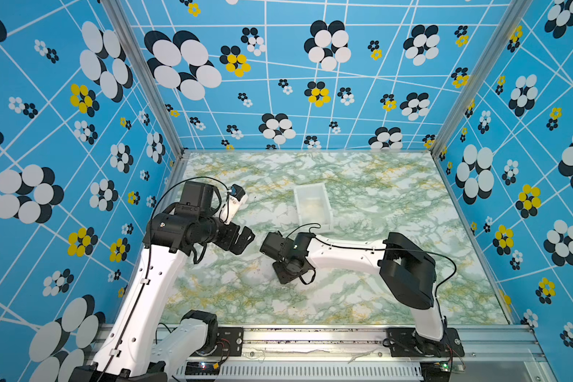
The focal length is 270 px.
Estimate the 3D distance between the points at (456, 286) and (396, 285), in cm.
51.6
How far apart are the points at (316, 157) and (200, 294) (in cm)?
70.4
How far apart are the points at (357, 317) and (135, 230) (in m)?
0.79
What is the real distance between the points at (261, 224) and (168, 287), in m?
0.55
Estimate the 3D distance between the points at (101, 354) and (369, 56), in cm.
101.7
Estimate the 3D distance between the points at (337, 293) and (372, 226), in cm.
27.9
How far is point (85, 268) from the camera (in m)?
0.72
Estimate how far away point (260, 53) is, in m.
0.93
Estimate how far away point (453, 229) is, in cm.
97.0
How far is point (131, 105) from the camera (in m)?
0.92
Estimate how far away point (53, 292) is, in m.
0.63
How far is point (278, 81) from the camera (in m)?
1.01
